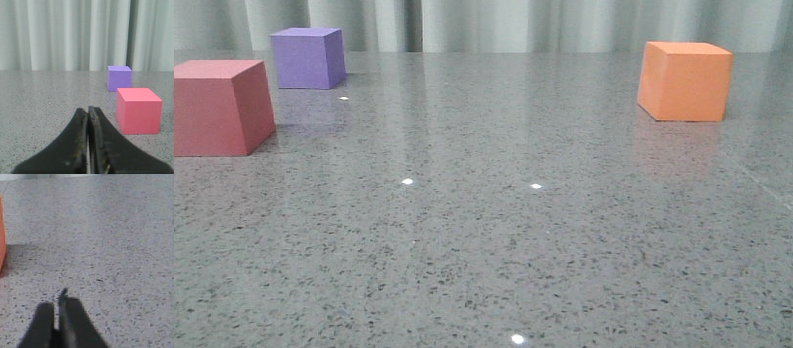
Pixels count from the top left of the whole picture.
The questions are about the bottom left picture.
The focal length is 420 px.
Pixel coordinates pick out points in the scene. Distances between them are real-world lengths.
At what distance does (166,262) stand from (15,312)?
149 mm

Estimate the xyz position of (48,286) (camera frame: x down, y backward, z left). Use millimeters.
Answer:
(22, -363, 33)

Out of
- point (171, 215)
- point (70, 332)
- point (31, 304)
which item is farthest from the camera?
point (171, 215)

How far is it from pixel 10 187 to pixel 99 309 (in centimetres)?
37.5

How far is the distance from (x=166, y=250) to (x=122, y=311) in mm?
120

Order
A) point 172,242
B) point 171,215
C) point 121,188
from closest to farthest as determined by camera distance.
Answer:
point 172,242 → point 171,215 → point 121,188

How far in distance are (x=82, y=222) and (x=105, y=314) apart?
0.19m

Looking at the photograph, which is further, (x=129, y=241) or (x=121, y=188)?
(x=121, y=188)

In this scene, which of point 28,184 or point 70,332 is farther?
point 28,184

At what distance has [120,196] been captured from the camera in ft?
1.92

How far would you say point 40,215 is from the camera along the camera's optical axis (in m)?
0.52

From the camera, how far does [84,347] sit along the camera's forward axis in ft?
0.29

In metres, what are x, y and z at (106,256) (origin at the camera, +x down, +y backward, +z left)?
(-0.005, -0.411, -0.018)

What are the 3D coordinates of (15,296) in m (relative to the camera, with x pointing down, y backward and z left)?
(0.029, -0.348, 0.059)

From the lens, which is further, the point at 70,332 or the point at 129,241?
the point at 129,241

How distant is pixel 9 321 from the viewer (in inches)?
12.42

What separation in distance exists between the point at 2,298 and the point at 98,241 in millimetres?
136

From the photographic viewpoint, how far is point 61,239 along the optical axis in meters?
0.45

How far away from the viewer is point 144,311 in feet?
1.07

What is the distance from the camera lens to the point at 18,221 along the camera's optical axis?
508 millimetres

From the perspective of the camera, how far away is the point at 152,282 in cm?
36.4

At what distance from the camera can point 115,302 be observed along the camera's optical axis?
336 millimetres
